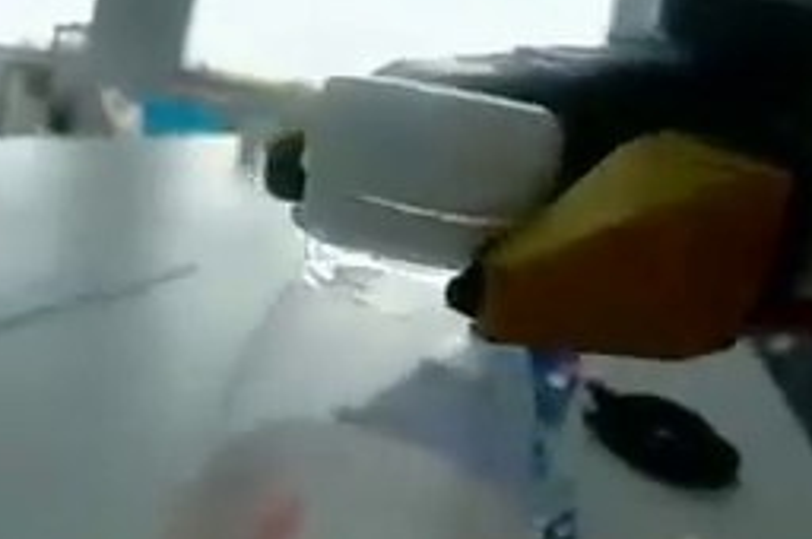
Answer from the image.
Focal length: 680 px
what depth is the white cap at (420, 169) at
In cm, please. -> 7.8 centimeters
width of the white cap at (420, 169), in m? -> 0.030 meters
